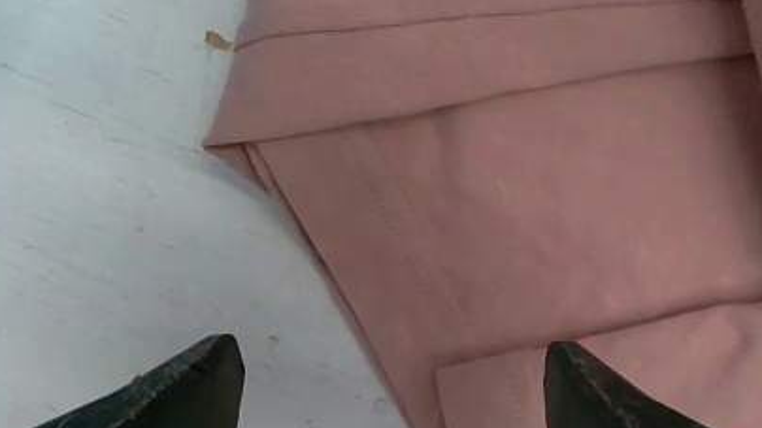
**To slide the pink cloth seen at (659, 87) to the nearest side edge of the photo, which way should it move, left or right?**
right

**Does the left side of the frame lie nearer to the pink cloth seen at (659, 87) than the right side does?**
no

